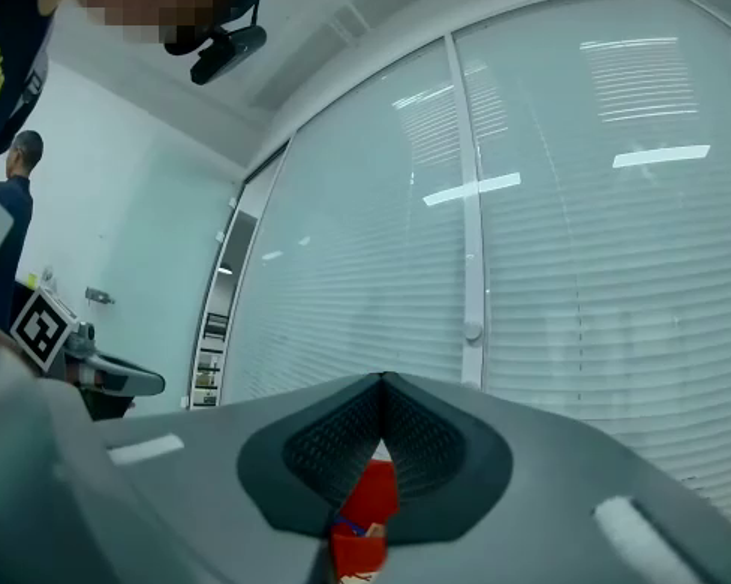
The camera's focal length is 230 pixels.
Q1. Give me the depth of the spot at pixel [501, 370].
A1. Approximately 12.4 in.

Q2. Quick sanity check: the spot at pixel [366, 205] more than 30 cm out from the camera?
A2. yes

